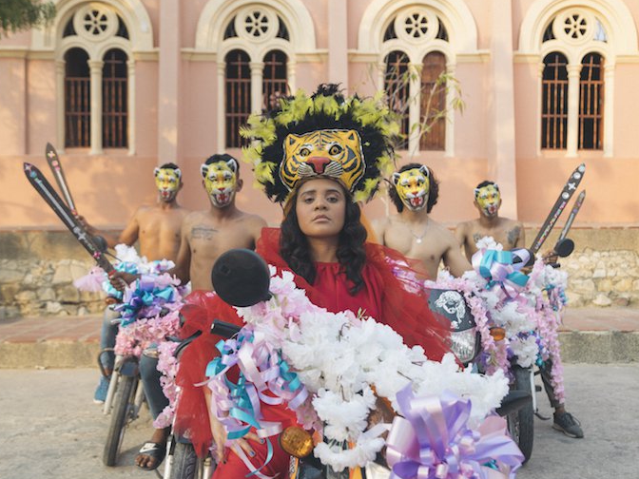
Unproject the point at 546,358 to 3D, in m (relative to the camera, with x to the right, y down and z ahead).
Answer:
(1.80, 0.95, 5.22)

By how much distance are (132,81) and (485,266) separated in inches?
414

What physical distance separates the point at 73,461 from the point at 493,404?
3718 mm

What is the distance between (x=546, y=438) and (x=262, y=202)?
8.76 m

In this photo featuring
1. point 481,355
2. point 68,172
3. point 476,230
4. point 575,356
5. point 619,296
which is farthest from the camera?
point 68,172

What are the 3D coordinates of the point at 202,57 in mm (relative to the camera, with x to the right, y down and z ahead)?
(-2339, -3627, 13139)

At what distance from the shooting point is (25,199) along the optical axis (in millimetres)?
12978

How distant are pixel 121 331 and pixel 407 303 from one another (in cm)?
254

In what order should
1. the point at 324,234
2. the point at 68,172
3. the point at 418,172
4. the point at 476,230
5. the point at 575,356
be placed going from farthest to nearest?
the point at 68,172 > the point at 575,356 > the point at 476,230 > the point at 418,172 > the point at 324,234

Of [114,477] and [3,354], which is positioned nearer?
[114,477]

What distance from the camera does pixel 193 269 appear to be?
5411mm

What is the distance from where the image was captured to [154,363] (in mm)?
4247

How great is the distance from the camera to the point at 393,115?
3.25 meters

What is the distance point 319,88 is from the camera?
10.1ft

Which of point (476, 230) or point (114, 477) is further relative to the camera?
point (476, 230)

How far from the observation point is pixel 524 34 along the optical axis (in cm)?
1318

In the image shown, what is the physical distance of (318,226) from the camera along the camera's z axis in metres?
2.61

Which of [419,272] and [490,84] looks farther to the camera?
[490,84]

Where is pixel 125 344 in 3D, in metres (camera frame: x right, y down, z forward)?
(-1.33, 0.72, 4.50)

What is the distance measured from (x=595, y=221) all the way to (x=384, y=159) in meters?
11.5

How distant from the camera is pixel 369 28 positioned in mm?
13127

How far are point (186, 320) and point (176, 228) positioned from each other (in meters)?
3.91

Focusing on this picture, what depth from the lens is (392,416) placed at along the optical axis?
196cm
